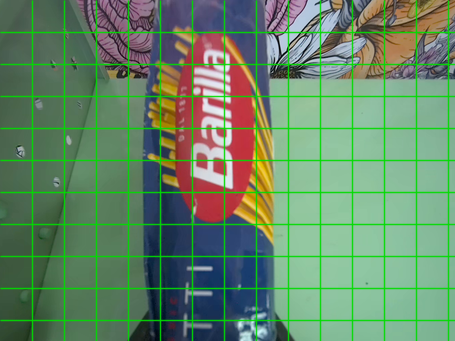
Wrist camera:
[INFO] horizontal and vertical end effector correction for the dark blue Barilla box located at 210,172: Right 0.001 meters and up 0.062 meters.
